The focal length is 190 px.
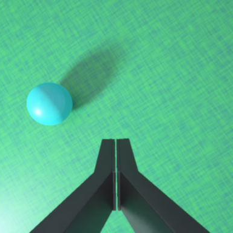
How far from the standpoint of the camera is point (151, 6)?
33.2 centimetres

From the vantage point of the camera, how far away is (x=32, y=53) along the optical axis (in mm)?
352

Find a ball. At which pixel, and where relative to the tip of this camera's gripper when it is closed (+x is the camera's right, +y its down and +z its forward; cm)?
(49, 103), offset (-9.4, -4.2, 15.8)

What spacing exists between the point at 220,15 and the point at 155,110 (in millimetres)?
191

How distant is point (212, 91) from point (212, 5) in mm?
144

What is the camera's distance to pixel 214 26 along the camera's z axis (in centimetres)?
31.8

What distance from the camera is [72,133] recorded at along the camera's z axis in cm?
33.6

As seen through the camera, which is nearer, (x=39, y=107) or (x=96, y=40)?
(x=39, y=107)

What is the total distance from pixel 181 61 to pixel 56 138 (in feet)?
0.818

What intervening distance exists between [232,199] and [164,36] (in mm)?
285

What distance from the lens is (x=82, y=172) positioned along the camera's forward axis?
33.0 centimetres

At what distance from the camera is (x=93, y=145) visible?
33.1 cm

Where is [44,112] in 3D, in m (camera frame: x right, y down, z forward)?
(-0.102, -0.006, 0.278)

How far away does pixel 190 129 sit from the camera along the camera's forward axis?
12.37 inches

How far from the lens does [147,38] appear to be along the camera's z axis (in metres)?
0.330

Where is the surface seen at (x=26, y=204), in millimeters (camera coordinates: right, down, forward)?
(-155, 152, 338)

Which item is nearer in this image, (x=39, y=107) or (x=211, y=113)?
(x=39, y=107)
